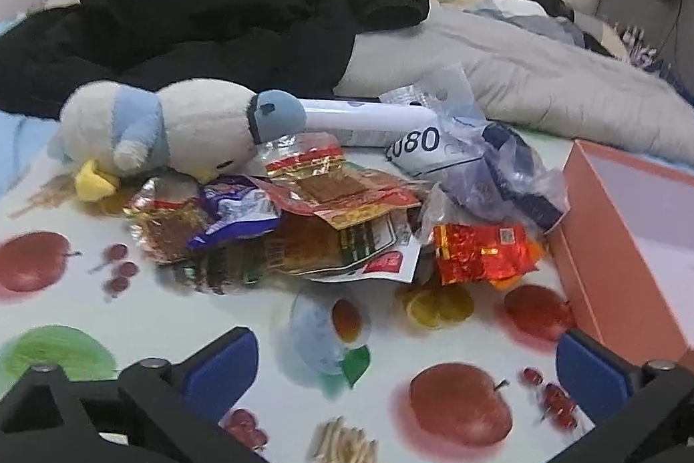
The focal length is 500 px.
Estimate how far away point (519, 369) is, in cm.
42.4
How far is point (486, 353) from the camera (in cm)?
42.9
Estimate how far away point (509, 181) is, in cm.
55.9
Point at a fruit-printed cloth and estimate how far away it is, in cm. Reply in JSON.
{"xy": [43, 308], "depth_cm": 32.5}
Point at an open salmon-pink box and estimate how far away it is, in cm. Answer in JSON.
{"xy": [624, 292], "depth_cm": 41.3}
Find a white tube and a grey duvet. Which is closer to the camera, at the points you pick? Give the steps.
White tube: pixel (364, 119), depth ≈ 62.9 cm
Grey duvet: pixel (543, 65), depth ≈ 97.3 cm
Comparison: 62.9 < 97.3
Answer: white tube
